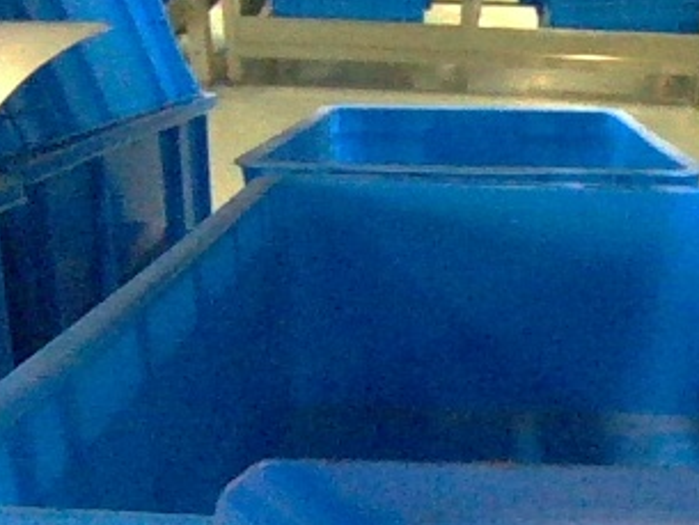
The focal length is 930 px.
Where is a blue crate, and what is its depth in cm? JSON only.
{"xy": [354, 143], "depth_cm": 98.3}
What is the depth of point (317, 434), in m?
0.585
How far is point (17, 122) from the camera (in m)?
0.595
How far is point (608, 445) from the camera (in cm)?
58.2
